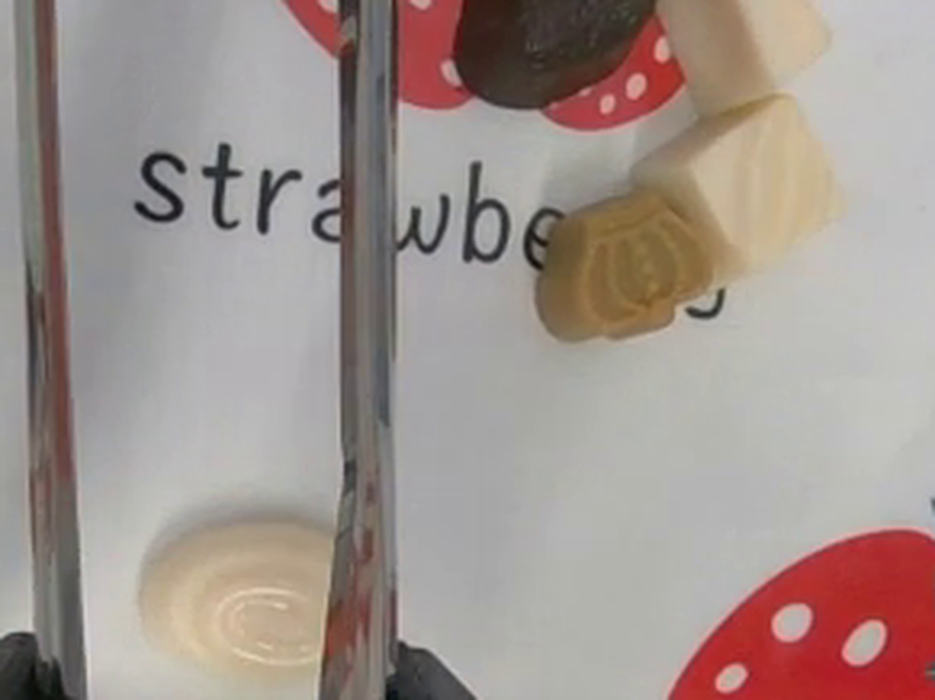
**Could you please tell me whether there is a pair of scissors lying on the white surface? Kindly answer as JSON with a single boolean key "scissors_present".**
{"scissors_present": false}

**Is the breadth of the round cream chocolate at pixel (x=232, y=592) smaller than 0.05 m? (yes/no)**
Yes.

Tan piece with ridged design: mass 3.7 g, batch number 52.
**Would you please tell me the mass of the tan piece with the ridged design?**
The tan piece with the ridged design has a mass of 3.7 g.

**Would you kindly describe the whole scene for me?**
A gripper with two long metallic jaws is held over a white surface printed with red, white-spotted shapes and partly covered lettering that begins with "strawbe". Near the top are a dark brown piece, some pale blocks and a tan piece with a ridged design. A smooth, round cream-coloured piece lies at the lower left, partly hidden by one of the jaws.

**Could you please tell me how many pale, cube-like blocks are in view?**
Two blocks

